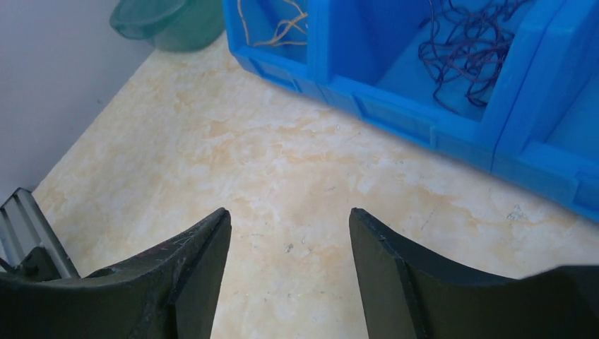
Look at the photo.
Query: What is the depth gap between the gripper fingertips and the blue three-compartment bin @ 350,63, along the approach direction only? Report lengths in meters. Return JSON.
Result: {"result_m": 0.169}
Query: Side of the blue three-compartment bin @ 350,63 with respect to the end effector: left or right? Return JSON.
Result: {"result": "right"}
